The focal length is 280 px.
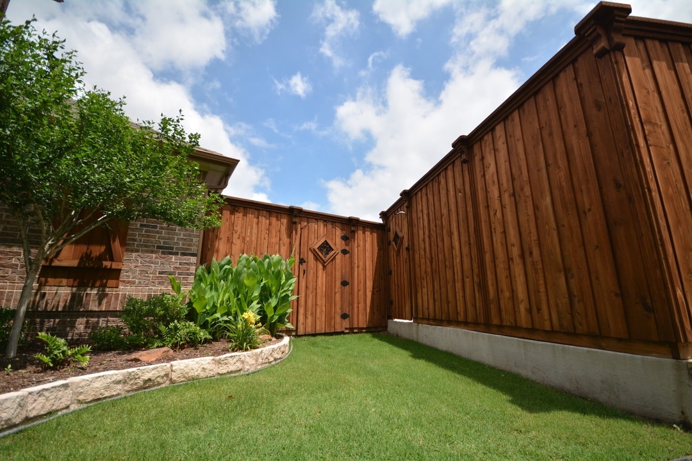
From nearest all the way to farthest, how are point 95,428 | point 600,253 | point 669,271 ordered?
point 95,428
point 669,271
point 600,253

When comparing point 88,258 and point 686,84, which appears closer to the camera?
point 686,84

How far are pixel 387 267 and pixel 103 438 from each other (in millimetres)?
6505

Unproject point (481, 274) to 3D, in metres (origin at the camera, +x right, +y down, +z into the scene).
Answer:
(2.12, 0.69, 4.42)

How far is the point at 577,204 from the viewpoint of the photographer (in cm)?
307

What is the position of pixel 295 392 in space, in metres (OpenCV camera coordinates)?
(-0.50, 1.60, 2.79)

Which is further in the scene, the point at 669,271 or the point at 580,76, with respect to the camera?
the point at 580,76

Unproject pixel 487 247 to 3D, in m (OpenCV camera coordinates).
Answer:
(2.18, 0.26, 4.34)

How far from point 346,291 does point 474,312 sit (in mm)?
3274

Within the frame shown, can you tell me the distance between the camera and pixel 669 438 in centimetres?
200

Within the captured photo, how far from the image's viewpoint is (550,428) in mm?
2160

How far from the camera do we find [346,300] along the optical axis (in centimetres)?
700

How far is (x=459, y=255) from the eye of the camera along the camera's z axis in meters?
4.97

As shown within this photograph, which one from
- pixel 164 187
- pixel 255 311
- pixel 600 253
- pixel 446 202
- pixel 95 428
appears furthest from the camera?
pixel 446 202

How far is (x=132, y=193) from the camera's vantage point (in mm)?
3279

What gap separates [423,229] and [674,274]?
3.95 metres

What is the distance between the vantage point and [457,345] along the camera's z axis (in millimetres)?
4691

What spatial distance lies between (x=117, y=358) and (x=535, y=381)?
4.74 m

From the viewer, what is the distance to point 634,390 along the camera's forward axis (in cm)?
243

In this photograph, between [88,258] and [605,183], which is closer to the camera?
[605,183]

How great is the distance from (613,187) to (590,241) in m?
0.56

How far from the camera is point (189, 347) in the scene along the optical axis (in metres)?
3.67

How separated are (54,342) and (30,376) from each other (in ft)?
0.96
